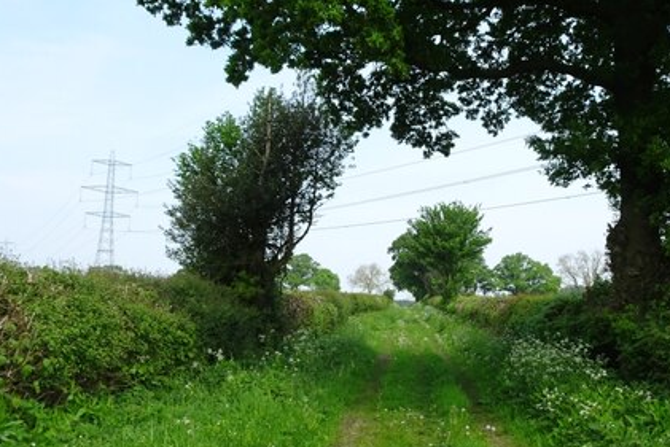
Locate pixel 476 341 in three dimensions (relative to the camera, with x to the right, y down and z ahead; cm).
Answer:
(530, 440, 2412)

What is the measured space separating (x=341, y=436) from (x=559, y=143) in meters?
8.33

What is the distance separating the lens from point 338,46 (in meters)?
13.1

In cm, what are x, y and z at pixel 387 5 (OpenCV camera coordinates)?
(96, -394, 1171)

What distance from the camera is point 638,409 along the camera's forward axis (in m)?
9.12

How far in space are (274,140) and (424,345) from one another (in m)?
11.3

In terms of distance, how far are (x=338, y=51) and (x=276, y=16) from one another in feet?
5.07

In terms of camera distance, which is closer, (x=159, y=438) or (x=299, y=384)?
(x=159, y=438)

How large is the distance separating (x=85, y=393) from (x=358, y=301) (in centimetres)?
4599

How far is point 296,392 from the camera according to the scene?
1202 centimetres

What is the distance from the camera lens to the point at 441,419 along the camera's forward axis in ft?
37.0

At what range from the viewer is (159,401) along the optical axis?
10086mm

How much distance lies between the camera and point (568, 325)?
1726cm

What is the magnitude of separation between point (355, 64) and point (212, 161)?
8.62 metres

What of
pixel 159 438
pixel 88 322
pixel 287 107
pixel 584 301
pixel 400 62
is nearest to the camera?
pixel 159 438

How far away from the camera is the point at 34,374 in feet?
27.5

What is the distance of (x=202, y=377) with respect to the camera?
41.0ft

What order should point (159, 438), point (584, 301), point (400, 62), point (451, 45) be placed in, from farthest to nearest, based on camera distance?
point (584, 301), point (451, 45), point (400, 62), point (159, 438)

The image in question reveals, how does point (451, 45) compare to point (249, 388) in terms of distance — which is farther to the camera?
point (451, 45)

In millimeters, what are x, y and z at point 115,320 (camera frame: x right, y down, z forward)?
(-3430, 1524, 10738)

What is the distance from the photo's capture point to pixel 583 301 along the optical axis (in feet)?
61.9

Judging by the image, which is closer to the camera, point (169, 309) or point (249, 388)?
point (249, 388)

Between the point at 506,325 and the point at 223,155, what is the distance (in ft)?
44.9
